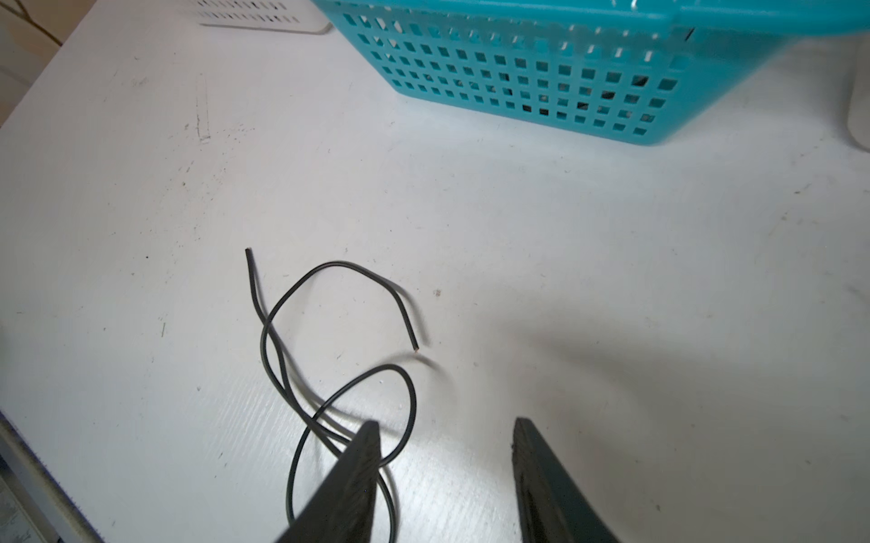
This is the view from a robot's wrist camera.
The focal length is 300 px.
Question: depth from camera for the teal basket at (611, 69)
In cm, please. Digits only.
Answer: 12.9

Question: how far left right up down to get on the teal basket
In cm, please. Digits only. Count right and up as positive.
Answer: [7.1, 10.0]

